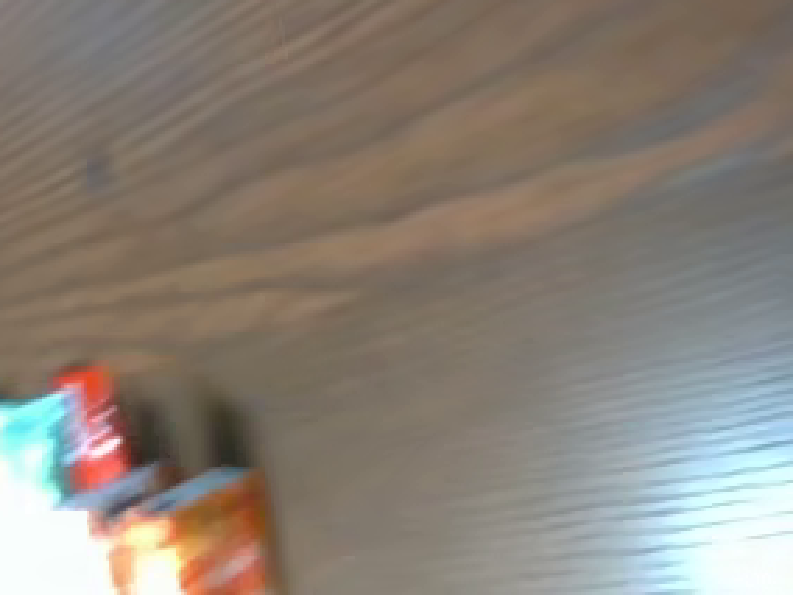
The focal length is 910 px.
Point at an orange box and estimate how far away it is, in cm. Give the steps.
Pixel: (185, 540)
Opposite edges: (119, 592), (268, 572)
Size in pixels = sqrt((268 - 119)^2 + (592 - 572)^2) = 150 px
Actual size ≈ 5.8 cm
Distance from the camera = focal length * actual size / size in pixels = 910 * 5.8 / 150 = 35.2 cm
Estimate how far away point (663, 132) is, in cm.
24.5
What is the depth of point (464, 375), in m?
0.303
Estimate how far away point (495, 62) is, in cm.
26.5
